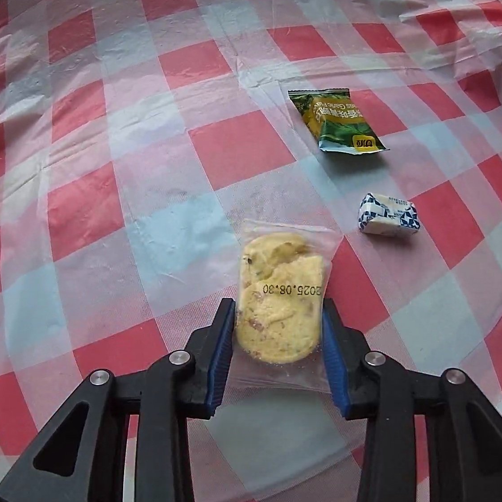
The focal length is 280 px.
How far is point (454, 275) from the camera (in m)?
0.152
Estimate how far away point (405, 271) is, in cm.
15.0
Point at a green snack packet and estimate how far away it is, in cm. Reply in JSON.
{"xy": [336, 121], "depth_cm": 17.2}
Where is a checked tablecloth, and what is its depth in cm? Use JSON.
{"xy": [102, 150], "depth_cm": 16.1}
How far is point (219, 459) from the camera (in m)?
0.100
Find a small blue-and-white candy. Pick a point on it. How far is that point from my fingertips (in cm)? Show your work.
Where the fingertips would meet: pixel (275, 306), depth ≈ 13.1 cm
Small blue-and-white candy: pixel (390, 219), depth ≈ 14.6 cm
Forward = object depth - fingertip depth = 14.6 - 13.1 = 1.5 cm
Right of the fingertips ≈ 6.5 cm
Down from the fingertips ≈ -4.3 cm
Total distance = √(forward² + right² + down²) = √(1.5² + 6.5² + (-4.3)²) = 7.9 cm
